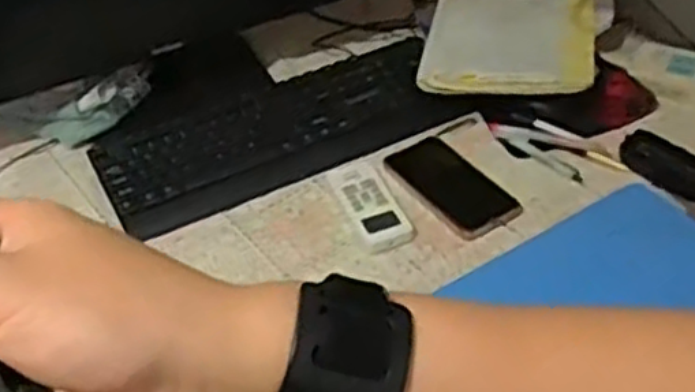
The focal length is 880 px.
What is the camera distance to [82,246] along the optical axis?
26.0cm

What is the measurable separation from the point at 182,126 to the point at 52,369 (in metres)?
0.87

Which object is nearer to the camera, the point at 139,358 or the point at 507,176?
the point at 139,358

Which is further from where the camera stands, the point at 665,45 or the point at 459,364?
the point at 665,45

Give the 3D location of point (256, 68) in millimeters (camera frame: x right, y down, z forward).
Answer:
(-122, -169, 1220)

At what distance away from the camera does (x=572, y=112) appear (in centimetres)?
103.8

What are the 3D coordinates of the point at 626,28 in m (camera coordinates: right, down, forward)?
(0.393, -0.237, 1.244)

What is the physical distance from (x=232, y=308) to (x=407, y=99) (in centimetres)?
88.4

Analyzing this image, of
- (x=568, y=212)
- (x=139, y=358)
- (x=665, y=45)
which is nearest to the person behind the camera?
(x=139, y=358)

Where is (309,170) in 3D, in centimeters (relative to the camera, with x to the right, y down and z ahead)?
(-4.5, -3.0, 106.8)

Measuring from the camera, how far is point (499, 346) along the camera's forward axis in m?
0.27

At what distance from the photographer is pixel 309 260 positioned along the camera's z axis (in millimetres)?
936

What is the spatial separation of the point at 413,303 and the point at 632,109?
0.88m

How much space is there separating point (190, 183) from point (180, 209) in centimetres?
3.6

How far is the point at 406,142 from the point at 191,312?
84.9cm

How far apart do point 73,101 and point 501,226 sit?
56.3 cm

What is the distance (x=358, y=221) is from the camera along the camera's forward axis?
0.94 meters

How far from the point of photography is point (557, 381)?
0.27 m

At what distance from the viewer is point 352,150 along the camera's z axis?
1.09 metres

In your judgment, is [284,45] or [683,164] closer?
[683,164]

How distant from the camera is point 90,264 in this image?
0.841 ft

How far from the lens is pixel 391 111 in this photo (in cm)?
111.5

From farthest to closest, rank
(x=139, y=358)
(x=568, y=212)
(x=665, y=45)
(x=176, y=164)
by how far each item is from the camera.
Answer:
(x=665, y=45) → (x=176, y=164) → (x=568, y=212) → (x=139, y=358)
